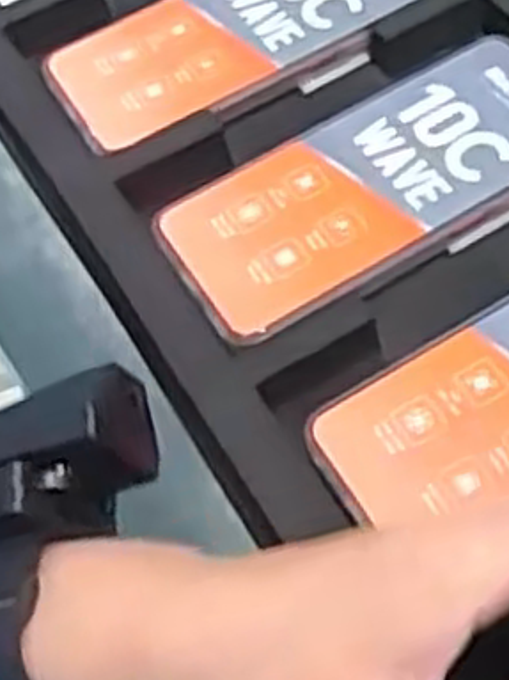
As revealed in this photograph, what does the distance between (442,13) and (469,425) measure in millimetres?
203

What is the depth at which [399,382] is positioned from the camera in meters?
0.416

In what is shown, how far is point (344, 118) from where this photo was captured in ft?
1.618

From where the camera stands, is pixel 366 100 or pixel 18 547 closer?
pixel 18 547

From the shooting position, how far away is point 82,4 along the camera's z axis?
0.558 m

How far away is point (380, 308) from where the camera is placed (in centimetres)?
44.7

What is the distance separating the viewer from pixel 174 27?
1.781 feet

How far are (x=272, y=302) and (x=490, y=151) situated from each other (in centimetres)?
10.7

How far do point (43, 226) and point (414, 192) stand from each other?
0.509 ft

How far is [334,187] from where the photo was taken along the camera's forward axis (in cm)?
47.0

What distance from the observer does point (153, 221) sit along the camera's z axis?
47.9cm

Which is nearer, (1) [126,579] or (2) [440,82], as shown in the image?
(1) [126,579]

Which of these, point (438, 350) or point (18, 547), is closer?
point (18, 547)

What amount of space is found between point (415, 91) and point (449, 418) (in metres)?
0.158

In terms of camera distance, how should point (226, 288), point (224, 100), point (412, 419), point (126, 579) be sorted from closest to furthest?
point (126, 579) → point (412, 419) → point (226, 288) → point (224, 100)

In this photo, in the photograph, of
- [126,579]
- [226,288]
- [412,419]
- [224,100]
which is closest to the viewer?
[126,579]

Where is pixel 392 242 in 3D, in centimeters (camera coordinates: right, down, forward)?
(5.2, -3.7, 45.1)

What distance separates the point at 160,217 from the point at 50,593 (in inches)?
7.71

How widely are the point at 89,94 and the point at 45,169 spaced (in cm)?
5.4

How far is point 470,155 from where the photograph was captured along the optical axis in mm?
467

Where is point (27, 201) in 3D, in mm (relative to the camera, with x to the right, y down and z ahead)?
(-94, -58, 514)

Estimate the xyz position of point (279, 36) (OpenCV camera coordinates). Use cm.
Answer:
(1.1, -13.4, 52.7)

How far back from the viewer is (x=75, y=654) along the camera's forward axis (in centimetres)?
30.7
